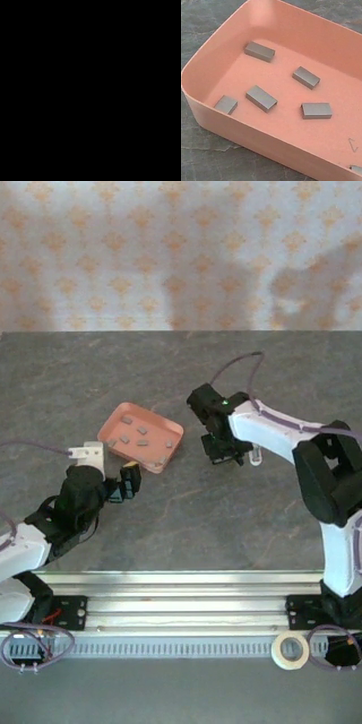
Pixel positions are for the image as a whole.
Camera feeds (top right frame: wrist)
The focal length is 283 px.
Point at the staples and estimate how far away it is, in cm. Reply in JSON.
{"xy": [316, 110], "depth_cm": 23.6}
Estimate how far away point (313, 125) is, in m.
0.234
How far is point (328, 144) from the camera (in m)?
0.226
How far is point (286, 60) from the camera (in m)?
0.270
